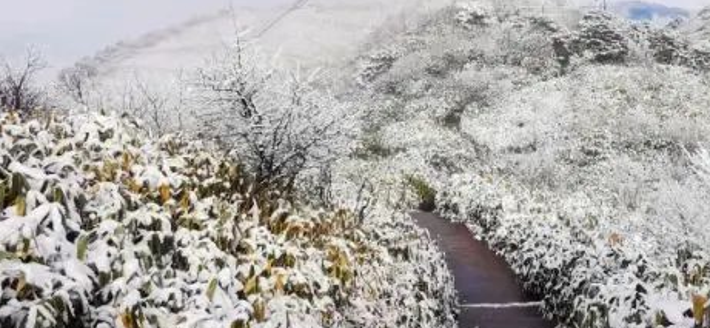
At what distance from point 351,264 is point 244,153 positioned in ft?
15.2

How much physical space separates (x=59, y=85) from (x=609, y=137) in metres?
31.1

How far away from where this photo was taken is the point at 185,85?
15.5m

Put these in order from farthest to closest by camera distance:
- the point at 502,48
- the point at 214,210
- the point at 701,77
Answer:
the point at 502,48 > the point at 701,77 > the point at 214,210

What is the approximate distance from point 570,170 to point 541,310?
24762 mm

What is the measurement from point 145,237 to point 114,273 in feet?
2.45

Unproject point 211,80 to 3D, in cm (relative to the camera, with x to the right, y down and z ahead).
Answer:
(-257, -157, 1360)

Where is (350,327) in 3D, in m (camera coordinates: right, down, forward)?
(0.00, 1.73, 7.69)

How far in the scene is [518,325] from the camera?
12.3 meters

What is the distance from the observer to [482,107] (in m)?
49.6

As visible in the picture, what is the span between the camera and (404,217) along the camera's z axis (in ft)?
54.0

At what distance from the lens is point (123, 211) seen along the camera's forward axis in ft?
18.3

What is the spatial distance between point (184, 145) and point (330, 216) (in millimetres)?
2487

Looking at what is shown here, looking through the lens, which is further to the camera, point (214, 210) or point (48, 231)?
point (214, 210)

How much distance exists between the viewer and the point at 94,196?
5638 millimetres

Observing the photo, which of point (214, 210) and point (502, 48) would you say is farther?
point (502, 48)

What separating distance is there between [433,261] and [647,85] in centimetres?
4154

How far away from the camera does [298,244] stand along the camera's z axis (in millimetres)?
7868

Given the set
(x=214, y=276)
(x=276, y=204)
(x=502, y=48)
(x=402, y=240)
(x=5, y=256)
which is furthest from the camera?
(x=502, y=48)

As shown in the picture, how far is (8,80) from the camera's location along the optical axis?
1440 centimetres

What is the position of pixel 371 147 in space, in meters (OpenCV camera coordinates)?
(1.31, -1.12, 44.84)

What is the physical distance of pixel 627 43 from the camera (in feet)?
179

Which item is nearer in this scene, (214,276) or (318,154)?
(214,276)
